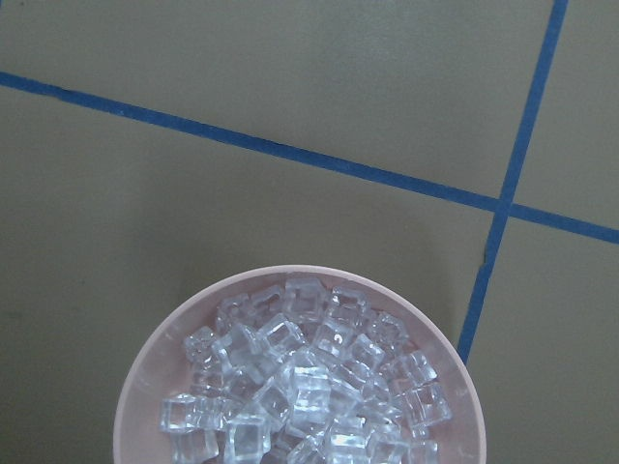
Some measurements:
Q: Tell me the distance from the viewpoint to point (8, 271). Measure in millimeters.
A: 340 mm
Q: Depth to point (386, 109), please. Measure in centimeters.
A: 32.7 cm
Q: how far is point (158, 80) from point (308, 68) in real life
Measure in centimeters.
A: 11.1 cm
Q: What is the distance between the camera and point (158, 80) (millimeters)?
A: 331 mm
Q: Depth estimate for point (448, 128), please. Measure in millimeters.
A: 326 mm
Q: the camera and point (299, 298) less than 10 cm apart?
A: nope
